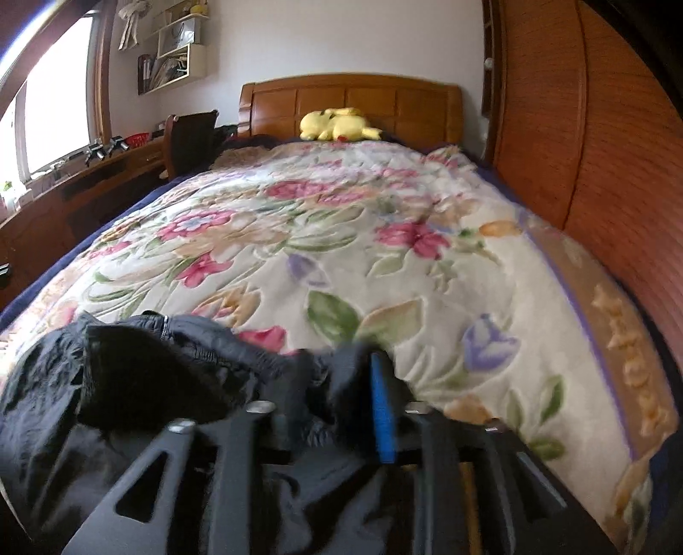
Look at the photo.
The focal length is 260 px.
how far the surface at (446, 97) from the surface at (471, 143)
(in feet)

About 1 foot.

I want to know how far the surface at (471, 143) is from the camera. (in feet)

About 4 feet.

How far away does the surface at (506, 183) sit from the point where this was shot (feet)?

About 3 feet.

